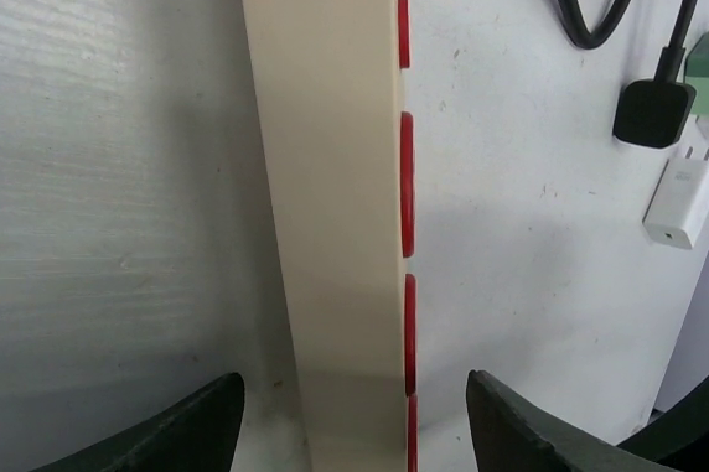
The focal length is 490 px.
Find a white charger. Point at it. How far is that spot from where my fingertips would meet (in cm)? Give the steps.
Where the fingertips would meet: pixel (354, 377), depth ≈ 14.8 cm
White charger: pixel (674, 219), depth ≈ 35.5 cm
Forward = object depth - fingertip depth = 35.5 - 14.8 = 20.7 cm
Right of the fingertips ≈ 22.6 cm
Down from the fingertips ≈ -8.2 cm
Straight-line distance = √(forward² + right² + down²) = √(20.7² + 22.6² + (-8.2)²) = 31.7 cm
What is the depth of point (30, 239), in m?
0.101
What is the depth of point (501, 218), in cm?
22.5
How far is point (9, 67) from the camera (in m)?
0.091
